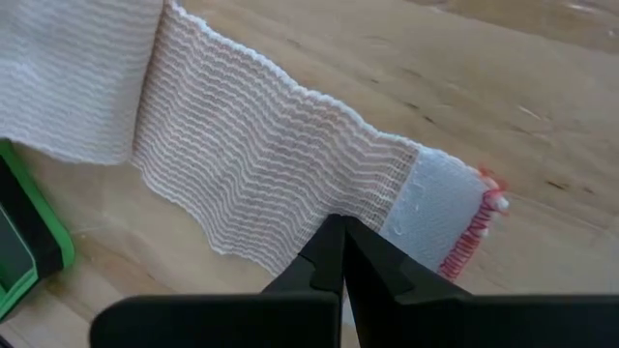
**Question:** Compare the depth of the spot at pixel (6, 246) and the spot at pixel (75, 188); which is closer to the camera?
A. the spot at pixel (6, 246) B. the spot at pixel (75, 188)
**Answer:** B. the spot at pixel (75, 188)

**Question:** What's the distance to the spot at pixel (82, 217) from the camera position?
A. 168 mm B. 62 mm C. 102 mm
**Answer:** A. 168 mm

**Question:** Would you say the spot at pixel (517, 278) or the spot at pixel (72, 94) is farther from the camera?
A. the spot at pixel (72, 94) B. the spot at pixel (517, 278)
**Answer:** A. the spot at pixel (72, 94)

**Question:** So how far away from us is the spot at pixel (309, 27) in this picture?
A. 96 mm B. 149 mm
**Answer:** A. 96 mm

